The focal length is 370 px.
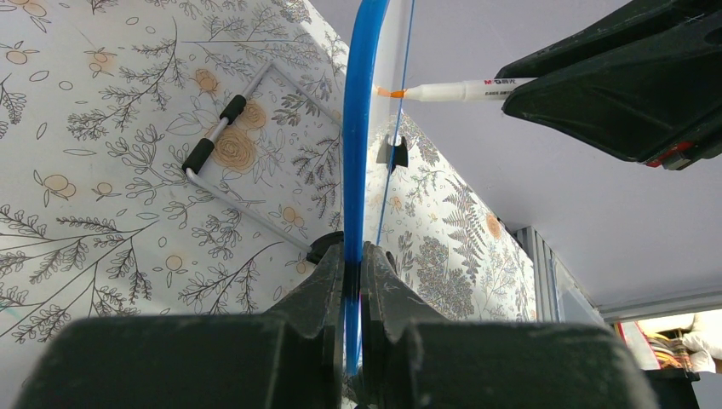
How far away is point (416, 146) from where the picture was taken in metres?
0.472

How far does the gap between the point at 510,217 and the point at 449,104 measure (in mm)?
265

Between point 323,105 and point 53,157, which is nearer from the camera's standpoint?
point 53,157

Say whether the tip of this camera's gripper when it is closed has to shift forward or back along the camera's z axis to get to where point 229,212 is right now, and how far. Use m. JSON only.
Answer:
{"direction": "forward", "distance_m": 0.097}

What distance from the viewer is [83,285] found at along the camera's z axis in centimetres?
17.6

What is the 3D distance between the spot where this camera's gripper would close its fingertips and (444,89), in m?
0.088

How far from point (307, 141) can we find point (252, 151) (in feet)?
0.200

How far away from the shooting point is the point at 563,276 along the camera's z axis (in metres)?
0.683

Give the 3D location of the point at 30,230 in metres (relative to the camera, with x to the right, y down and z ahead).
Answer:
(-0.156, 0.010, 0.169)

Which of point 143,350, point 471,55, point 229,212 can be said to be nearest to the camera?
point 143,350

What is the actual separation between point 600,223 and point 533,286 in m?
0.187

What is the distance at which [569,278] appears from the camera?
70.3 cm

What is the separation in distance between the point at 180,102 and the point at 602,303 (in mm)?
879

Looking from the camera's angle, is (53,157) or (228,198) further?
(228,198)

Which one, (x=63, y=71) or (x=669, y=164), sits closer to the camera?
(x=669, y=164)

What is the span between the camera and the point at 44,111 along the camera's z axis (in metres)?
0.191

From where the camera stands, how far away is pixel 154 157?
22.4 cm

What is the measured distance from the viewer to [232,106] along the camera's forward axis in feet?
0.898

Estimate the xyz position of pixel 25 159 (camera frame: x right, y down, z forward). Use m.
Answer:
(-0.166, -0.024, 0.178)

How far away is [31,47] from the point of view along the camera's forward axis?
0.197 metres

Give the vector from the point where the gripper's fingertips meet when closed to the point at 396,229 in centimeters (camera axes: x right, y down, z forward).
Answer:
(3.6, 0.3, 22.4)

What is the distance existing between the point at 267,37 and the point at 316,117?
0.280 ft

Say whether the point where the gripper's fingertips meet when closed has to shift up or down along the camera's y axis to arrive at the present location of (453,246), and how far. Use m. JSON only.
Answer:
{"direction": "down", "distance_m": 0.028}

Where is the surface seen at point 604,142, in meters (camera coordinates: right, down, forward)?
(0.121, -0.033, 0.182)

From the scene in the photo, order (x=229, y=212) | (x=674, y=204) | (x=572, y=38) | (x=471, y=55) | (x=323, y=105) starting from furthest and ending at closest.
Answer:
(x=674, y=204)
(x=471, y=55)
(x=323, y=105)
(x=229, y=212)
(x=572, y=38)

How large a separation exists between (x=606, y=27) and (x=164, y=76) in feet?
0.854

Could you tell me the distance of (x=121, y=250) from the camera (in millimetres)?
193
